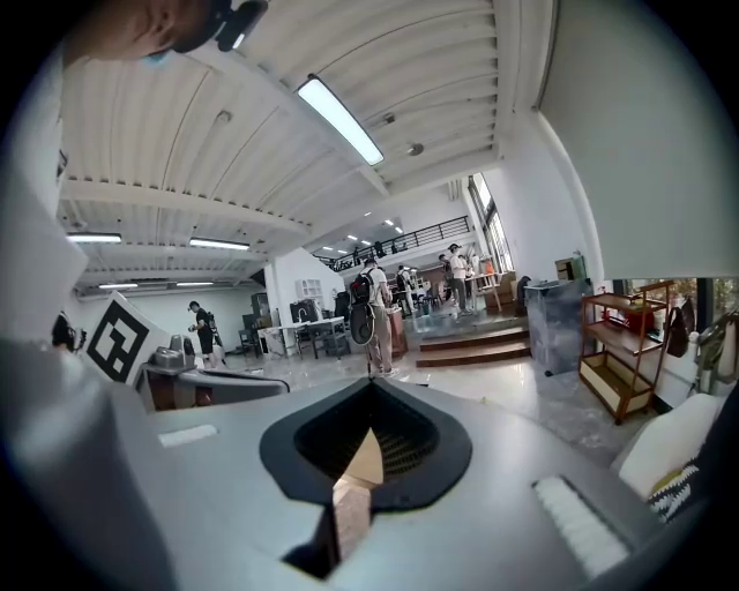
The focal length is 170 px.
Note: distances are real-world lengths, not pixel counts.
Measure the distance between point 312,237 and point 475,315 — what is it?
12.312 feet

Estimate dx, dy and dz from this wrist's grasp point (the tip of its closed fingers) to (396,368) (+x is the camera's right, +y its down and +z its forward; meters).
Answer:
(0.359, 1.013, 2.133)

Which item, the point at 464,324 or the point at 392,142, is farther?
the point at 464,324

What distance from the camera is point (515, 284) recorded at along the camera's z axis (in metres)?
2.708

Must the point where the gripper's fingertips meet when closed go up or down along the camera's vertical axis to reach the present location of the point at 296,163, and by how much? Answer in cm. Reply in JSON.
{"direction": "up", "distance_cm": 166.2}

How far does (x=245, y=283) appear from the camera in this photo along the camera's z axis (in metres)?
4.810

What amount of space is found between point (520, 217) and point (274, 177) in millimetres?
3622

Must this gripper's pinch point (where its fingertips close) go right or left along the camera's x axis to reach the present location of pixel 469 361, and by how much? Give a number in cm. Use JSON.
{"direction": "right", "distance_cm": 120.1}

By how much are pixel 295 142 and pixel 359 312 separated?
207.3cm

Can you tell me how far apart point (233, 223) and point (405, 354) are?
387.7cm

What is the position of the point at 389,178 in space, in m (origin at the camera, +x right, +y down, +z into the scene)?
(0.307, -1.835, 2.526)

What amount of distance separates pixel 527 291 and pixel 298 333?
443.5 cm

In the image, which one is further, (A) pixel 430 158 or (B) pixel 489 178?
(B) pixel 489 178

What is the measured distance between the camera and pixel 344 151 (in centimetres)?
164.2

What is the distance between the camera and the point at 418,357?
2.280 m

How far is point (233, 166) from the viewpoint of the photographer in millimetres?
1474

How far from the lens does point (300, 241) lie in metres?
3.808

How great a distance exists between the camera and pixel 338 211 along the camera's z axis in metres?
3.212

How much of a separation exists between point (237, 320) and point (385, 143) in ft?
18.889

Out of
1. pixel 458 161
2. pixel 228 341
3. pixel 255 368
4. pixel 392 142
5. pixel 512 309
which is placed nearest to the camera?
pixel 392 142

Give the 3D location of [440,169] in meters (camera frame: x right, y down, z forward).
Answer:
(1.087, -1.906, 2.276)

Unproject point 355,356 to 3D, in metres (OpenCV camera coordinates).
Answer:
(-0.309, 1.280, 3.271)

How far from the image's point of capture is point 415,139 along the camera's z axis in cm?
174.6

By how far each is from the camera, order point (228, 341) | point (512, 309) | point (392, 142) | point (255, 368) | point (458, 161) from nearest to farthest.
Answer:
point (392, 142) < point (458, 161) < point (512, 309) < point (255, 368) < point (228, 341)

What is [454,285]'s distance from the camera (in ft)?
11.688

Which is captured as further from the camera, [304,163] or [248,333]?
[248,333]

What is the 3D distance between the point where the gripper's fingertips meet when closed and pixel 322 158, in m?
2.513
